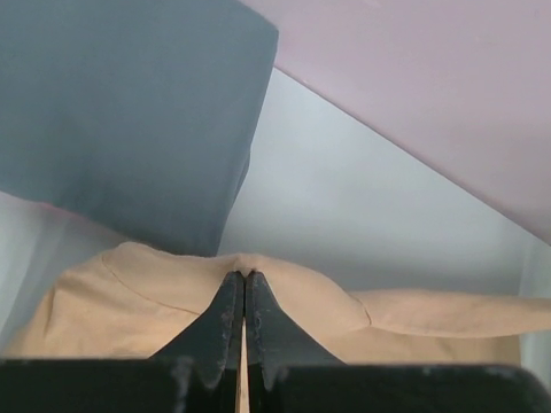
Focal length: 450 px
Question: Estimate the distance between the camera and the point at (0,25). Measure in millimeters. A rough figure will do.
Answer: 307

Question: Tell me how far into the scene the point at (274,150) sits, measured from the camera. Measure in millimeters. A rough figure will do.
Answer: 468

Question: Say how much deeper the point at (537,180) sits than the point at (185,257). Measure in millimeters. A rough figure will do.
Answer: 216

